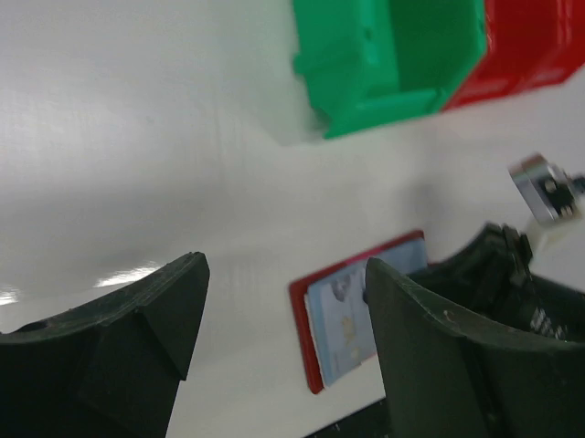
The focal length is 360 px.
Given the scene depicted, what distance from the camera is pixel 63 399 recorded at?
0.208ft

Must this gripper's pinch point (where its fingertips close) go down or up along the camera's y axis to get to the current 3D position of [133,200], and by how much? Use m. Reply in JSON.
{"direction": "up", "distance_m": 0.030}

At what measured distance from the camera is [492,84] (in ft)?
1.072

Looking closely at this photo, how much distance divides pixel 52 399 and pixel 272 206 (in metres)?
0.213

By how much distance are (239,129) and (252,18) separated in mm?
76

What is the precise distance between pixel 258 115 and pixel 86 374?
0.214 metres

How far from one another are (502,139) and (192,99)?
1.200ft

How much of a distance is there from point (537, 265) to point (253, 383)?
0.446m

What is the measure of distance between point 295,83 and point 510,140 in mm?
306

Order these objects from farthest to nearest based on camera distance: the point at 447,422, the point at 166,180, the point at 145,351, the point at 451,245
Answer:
the point at 451,245 > the point at 166,180 > the point at 145,351 > the point at 447,422

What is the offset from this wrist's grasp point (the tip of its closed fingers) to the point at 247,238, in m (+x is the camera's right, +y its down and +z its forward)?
(-0.031, -0.005, 0.111)

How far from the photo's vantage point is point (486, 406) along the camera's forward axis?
59 millimetres

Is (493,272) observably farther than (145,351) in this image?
Yes

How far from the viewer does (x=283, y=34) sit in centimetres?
25.7

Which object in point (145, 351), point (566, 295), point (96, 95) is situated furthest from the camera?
point (566, 295)

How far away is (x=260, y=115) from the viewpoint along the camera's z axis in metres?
0.255

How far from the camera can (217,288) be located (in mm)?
252

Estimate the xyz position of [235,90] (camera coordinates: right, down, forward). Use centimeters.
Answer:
(-4.2, -9.0, 24.3)

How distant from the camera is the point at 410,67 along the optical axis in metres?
0.305

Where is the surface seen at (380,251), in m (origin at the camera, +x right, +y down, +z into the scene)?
(0.079, 0.027, 0.334)

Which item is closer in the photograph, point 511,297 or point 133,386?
point 133,386

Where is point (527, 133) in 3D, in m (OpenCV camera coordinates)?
(0.293, -0.113, 0.448)

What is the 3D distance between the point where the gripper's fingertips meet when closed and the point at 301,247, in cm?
13.7

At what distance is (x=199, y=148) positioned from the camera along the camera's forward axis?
23.5 cm

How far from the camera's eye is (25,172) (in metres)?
0.188

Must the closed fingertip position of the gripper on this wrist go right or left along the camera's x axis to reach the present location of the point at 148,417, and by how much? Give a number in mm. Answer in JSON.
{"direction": "left", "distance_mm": 36}

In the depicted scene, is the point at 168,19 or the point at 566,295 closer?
the point at 168,19
